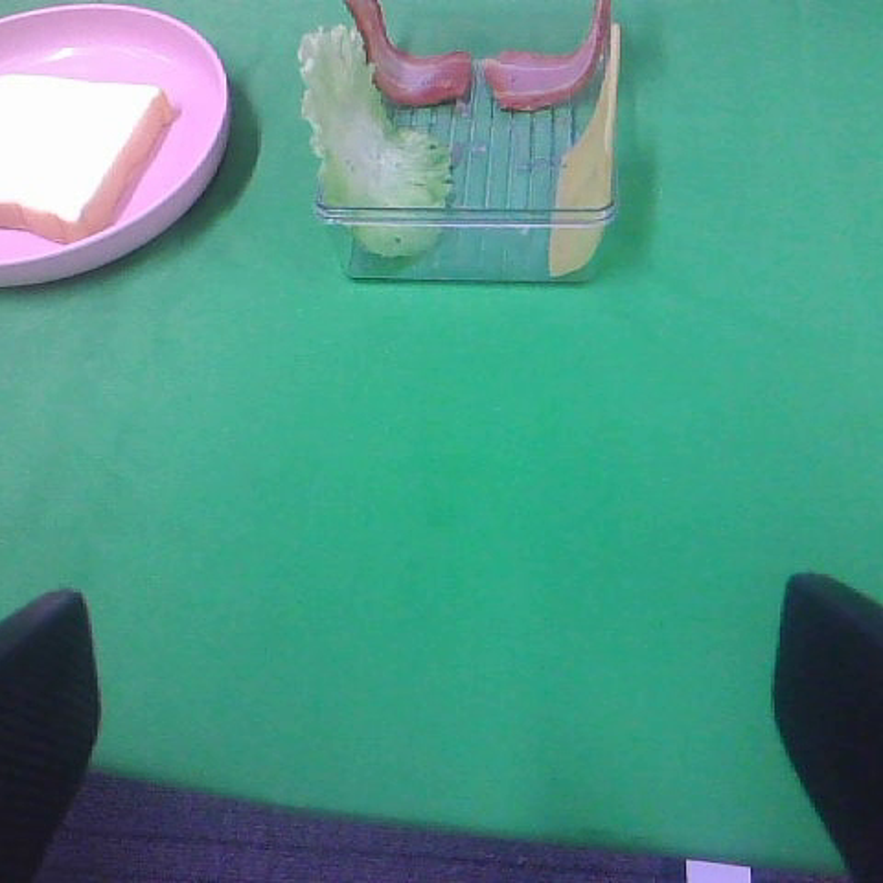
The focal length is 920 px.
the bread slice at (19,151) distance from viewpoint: 464 millimetres
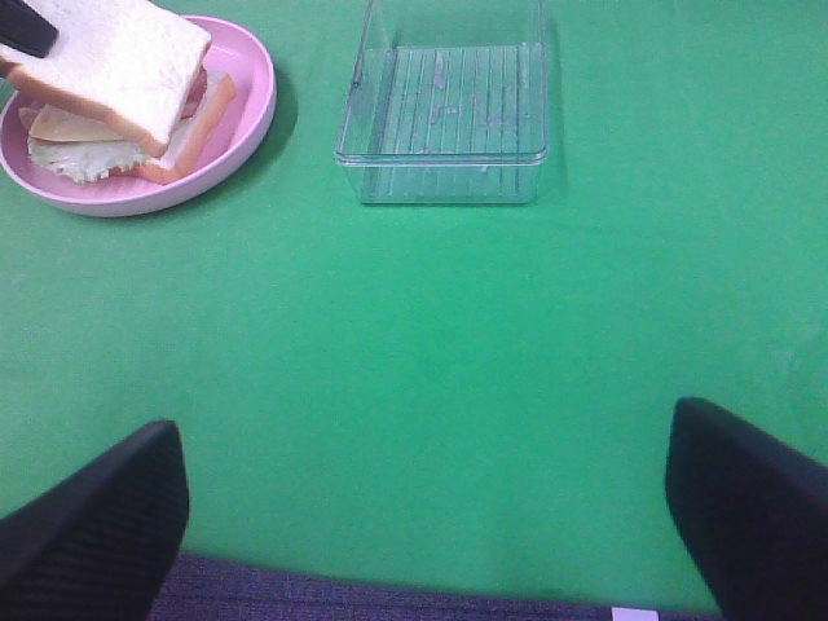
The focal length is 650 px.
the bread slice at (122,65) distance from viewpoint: 423 millimetres
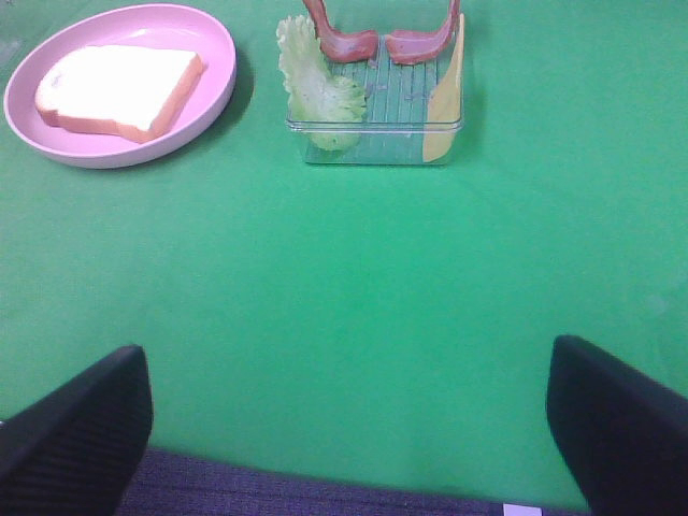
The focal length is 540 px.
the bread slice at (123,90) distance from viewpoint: 466 millimetres
